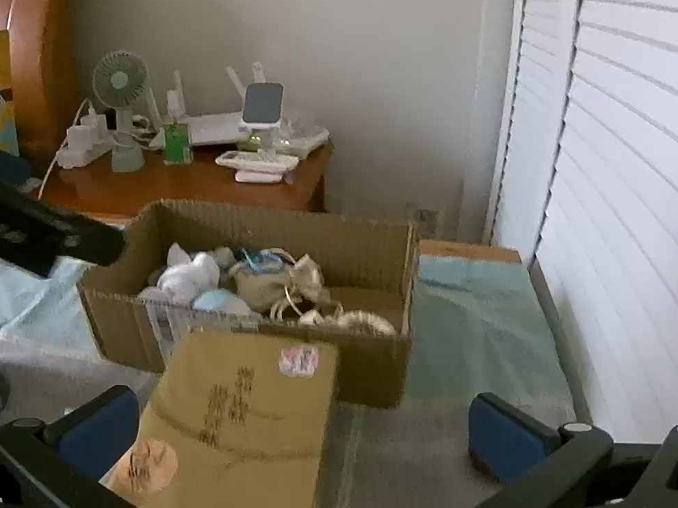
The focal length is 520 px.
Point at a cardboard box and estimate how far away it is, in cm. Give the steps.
Pixel: (366, 261)
Edges: (82, 279), (409, 317)
Size in the image = √((409 - 82)² + (317 - 279)²) = 329 px
Real size ≈ 24.4 cm
Depth = focal length × real size / size in the image = 520 × 24.4 / 329 = 38.6 cm
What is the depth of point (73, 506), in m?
0.060
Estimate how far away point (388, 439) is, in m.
0.298
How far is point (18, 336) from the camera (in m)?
0.383
